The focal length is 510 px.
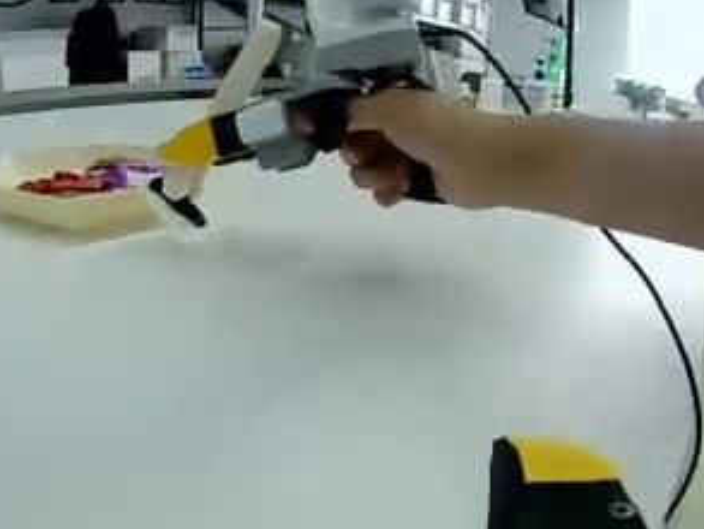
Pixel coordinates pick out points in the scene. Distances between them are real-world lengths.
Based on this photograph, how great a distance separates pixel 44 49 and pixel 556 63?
2037mm

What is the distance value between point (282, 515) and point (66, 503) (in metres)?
0.075

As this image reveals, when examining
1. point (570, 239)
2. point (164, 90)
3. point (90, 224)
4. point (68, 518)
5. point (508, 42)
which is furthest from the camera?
point (508, 42)

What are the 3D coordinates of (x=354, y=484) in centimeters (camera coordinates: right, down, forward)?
(0.5, 8.2, 18.0)

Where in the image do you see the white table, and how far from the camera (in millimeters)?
(157, 417), 194 millimeters

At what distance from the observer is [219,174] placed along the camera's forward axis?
1.827ft

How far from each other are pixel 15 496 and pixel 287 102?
9.76 inches

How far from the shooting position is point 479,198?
0.995ft

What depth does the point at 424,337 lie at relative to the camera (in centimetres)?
28.6

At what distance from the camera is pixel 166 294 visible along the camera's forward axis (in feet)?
0.949

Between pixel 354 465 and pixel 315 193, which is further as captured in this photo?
pixel 315 193

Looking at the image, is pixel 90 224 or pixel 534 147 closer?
pixel 534 147

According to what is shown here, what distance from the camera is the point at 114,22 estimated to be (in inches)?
84.46

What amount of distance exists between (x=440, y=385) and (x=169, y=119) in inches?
33.16

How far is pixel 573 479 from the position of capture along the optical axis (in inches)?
3.60

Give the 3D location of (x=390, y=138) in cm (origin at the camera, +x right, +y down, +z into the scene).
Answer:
(2.5, -7.4, 29.8)

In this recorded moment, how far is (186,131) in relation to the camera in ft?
0.998

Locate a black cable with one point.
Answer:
[690,373]

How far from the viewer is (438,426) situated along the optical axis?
217 millimetres
